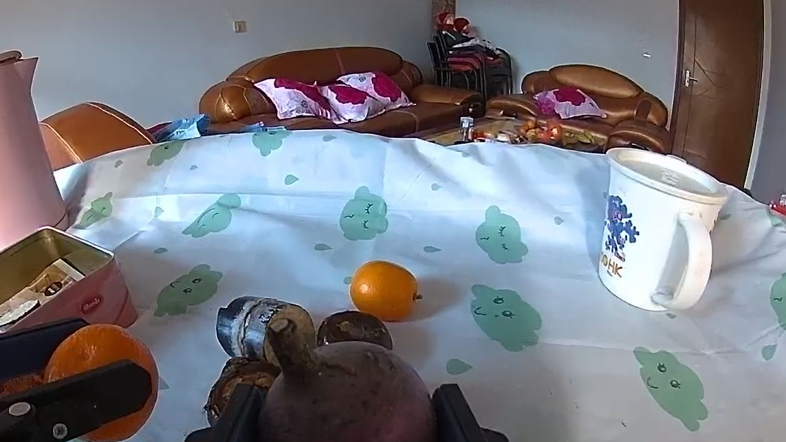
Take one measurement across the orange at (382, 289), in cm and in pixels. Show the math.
Real size ≈ 3.9 cm
Edges: (353, 276), (414, 304)
Apparent size = √((414 − 353)² + (304 − 276)²) = 67 px
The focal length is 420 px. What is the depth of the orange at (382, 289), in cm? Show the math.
Depth = focal length × real size / apparent size = 420 × 3.9 / 67 = 24.4 cm
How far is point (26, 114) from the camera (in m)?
0.338
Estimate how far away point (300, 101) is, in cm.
232.0
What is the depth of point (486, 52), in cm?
338.6
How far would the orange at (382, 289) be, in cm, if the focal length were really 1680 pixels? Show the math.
Depth = focal length × real size / apparent size = 1680 × 3.9 / 67 = 97.8 cm
